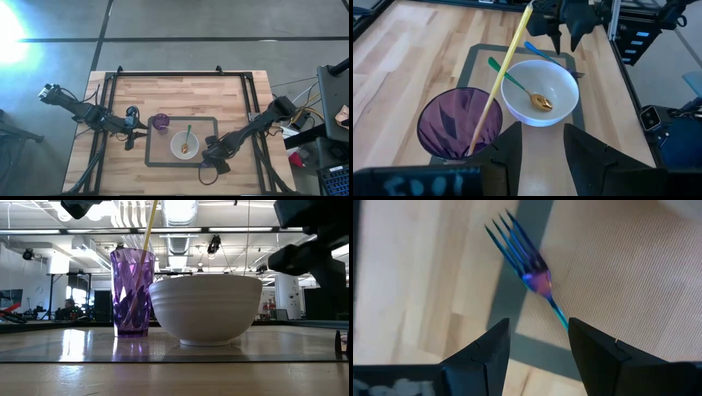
Which is at less depth: point [533, 106] or point [540, 177]? Answer in a sentence.
Answer:
It looks like point [540, 177] is nearer.
Please determine whether point [452, 110] is closer to the camera than the green-handled gold spoon @ [541, 102].
Answer:
Yep.
What's the z-distance of point [400, 146] from the camera? Answer in a sentence.
Answer:
That's 0.353 m.
which is nearer, point [551, 105] or point [609, 74]
Answer in a sentence.
Answer:
It looks like point [551, 105] is nearer.
Quick one: depth of point [606, 41]? Answer in a sentence.
Answer:
The depth is 0.640 m.
How far from point [540, 177] is the green-handled gold spoon @ [541, 102]? Tell me briefly.
Answer:
Looks like 0.159 m.
